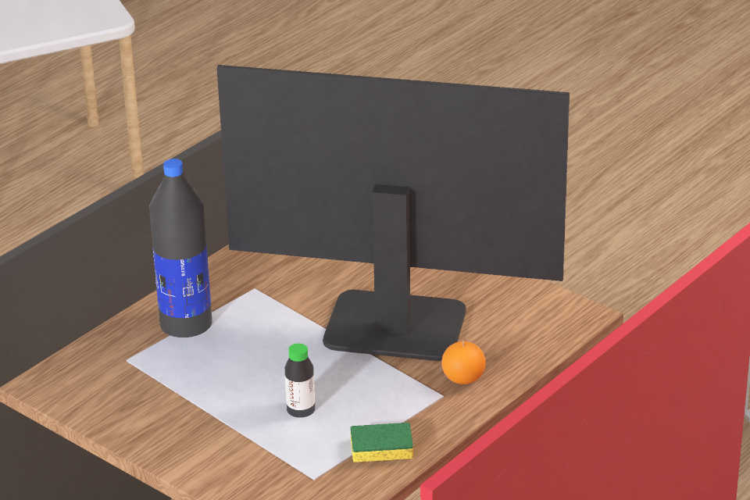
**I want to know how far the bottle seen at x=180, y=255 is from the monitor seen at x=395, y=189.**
0.37 m

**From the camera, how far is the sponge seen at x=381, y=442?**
3.27 m

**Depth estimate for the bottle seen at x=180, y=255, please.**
3.47 m

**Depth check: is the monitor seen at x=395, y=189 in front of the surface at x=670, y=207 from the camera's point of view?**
yes

